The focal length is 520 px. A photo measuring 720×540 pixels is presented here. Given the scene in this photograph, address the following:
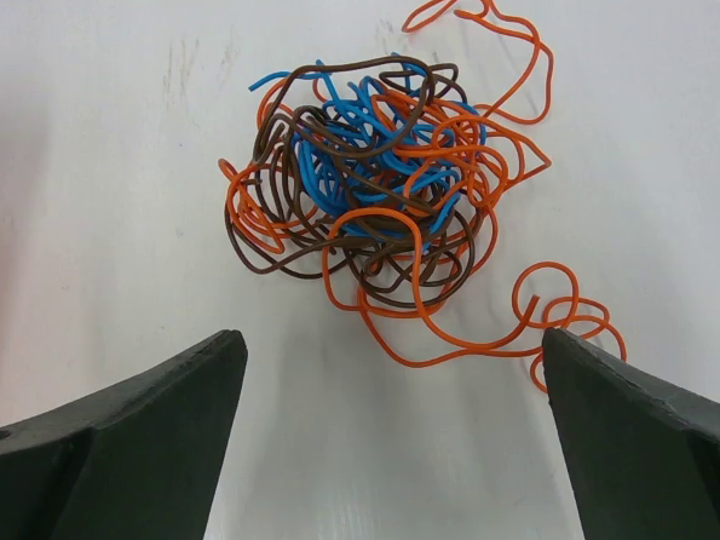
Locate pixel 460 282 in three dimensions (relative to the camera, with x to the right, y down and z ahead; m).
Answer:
(0.037, 0.005, 0.192)

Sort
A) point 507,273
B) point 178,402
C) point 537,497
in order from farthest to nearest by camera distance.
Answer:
point 507,273 > point 537,497 > point 178,402

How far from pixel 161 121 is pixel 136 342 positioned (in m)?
0.09

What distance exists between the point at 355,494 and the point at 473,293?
0.08m

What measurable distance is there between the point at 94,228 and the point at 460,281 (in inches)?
5.44

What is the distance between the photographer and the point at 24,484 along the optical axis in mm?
65

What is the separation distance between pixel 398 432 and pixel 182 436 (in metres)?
0.09

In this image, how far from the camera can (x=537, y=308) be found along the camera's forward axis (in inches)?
7.58

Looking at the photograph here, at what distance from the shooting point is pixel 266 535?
0.17 meters

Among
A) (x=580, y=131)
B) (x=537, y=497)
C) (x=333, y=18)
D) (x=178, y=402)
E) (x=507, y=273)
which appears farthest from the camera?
(x=333, y=18)

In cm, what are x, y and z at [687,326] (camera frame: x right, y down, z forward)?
(12.6, 2.2, 19.1)

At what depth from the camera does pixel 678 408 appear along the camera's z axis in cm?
8.3

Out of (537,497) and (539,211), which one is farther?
(539,211)

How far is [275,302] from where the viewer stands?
0.19m

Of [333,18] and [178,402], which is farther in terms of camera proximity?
[333,18]

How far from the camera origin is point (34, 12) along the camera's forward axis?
239 mm

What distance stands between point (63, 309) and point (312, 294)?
88 mm

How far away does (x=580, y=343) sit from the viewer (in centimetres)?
12.3

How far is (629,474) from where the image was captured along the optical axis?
9.0 cm

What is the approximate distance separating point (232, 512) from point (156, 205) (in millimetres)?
116

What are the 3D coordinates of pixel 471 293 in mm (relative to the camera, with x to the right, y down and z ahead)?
(42, 9, 195)

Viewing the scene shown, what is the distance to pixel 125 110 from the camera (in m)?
0.22

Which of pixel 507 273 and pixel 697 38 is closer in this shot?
pixel 507 273
